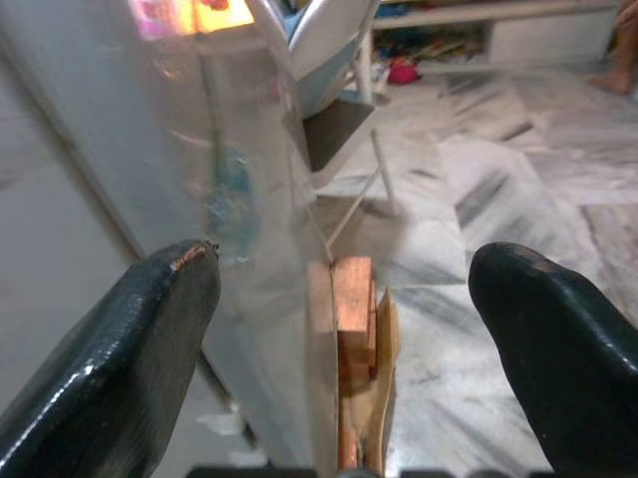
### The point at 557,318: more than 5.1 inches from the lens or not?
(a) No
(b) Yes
a

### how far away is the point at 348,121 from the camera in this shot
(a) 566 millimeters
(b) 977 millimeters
b

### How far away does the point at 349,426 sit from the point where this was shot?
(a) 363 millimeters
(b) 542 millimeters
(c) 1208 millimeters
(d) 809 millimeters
d

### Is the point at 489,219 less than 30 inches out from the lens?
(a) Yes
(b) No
b

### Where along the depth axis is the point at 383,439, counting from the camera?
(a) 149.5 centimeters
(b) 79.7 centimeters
b

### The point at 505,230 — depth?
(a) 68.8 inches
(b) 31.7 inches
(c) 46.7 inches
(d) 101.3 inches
c

